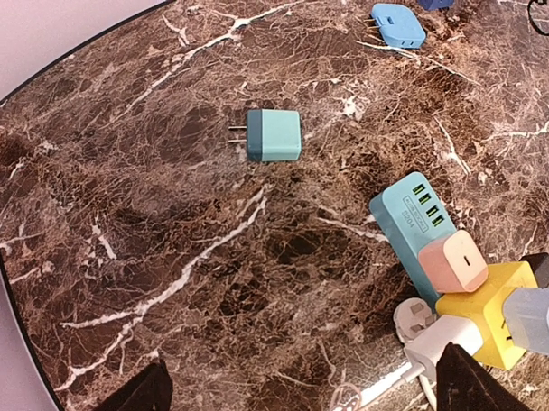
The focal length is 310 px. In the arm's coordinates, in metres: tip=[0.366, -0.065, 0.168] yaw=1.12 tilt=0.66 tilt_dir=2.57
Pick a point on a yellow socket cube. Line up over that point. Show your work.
Yellow socket cube: at (482, 305)
Spot straight below the gripper: (271, 327)
Error right in the picture ~ 0.132 m
Error up in the picture ~ 0.012 m
Picture right, in the arm's axes = (cos(yaw), sin(yaw)) = (cos(1.12), sin(1.12)) = (0.436, 0.900)
Picture up, in the arm's axes = (-sin(yaw), cos(yaw)) = (-0.900, 0.436)
Move = error right * picture right + error up * picture up = 0.132 * (0.436, 0.900) + 0.012 * (-0.900, 0.436) = (0.047, 0.124) m
Goal = tip + move = (0.366, -0.065) + (0.047, 0.124) = (0.413, 0.059) m
Length of the move = sqrt(0.047**2 + 0.124**2) = 0.133 m
Lined up before moving (within 0.02 m)? 0.133 >= 0.02, so no
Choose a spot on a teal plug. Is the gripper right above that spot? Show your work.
Teal plug: at (410, 214)
Spot straight below the gripper: (271, 327)
Error right in the picture ~ 0.112 m
Error up in the picture ~ 0.087 m
Picture right, in the arm's axes = (cos(yaw), sin(yaw)) = (cos(1.12), sin(1.12)) = (0.436, 0.900)
Picture up, in the arm's axes = (-sin(yaw), cos(yaw)) = (-0.900, 0.436)
Move = error right * picture right + error up * picture up = 0.112 * (0.436, 0.900) + 0.087 * (-0.900, 0.436) = (-0.029, 0.139) m
Goal = tip + move = (0.366, -0.065) + (-0.029, 0.139) = (0.337, 0.074) m
Length of the move = sqrt((-0.029)**2 + 0.139**2) = 0.142 m
Lined up (within 0.02 m)? 0.142 >= 0.02, so no
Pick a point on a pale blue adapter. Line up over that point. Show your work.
Pale blue adapter: at (402, 31)
Spot straight below the gripper: (271, 327)
Error right in the picture ~ 0.154 m
Error up in the picture ~ 0.310 m
Picture right, in the arm's axes = (cos(yaw), sin(yaw)) = (cos(1.12), sin(1.12)) = (0.436, 0.900)
Picture up, in the arm's axes = (-sin(yaw), cos(yaw)) = (-0.900, 0.436)
Move = error right * picture right + error up * picture up = 0.154 * (0.436, 0.900) + 0.310 * (-0.900, 0.436) = (-0.212, 0.274) m
Goal = tip + move = (0.366, -0.065) + (-0.212, 0.274) = (0.154, 0.209) m
Length of the move = sqrt((-0.212)**2 + 0.274**2) = 0.346 m
Lined up before moving (within 0.02 m)? 0.346 >= 0.02, so no
